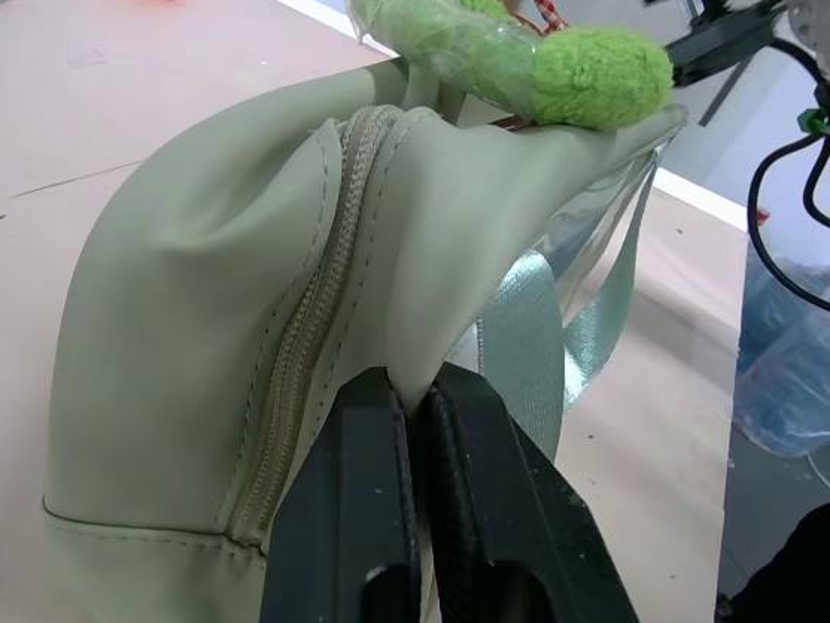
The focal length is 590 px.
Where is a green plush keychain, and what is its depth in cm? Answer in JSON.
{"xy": [599, 79], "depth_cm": 12.0}
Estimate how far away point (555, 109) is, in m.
0.121
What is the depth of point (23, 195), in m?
0.304
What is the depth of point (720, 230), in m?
0.593
